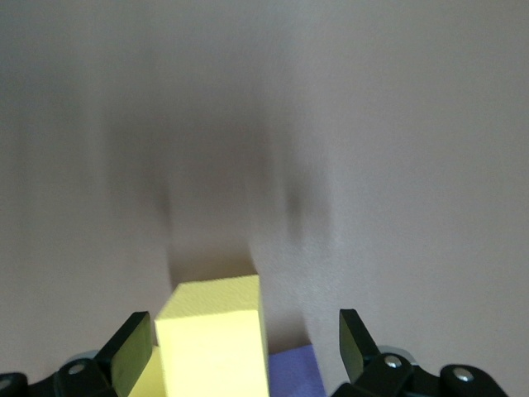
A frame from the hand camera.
The end effector reaches the purple block near (293, 372) with its fingertips after moving 2.9 centimeters to the right, 6.0 centimeters down and 4.0 centimeters forward.
In the plane perpendicular to the gripper's axis, the tool must move to align with the yellow block near (213, 339) by 1.9 centimeters to the left and 2.3 centimeters down.
Along the tool axis, the yellow block near (213, 339) sits beyond the tool tip by 1.7 centimeters.
